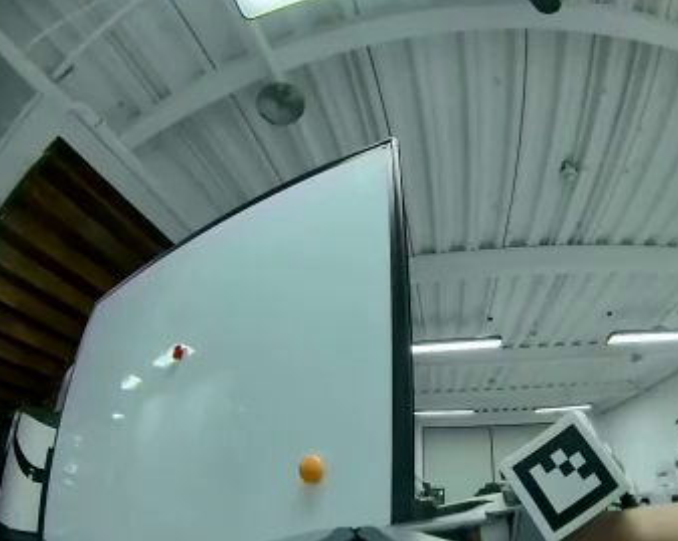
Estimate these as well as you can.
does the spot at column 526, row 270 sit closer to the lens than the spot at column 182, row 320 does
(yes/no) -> no
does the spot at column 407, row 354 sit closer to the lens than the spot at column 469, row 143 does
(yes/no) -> yes
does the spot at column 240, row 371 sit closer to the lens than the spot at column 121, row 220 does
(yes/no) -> yes
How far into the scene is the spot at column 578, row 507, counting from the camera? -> ~11.0 centimetres
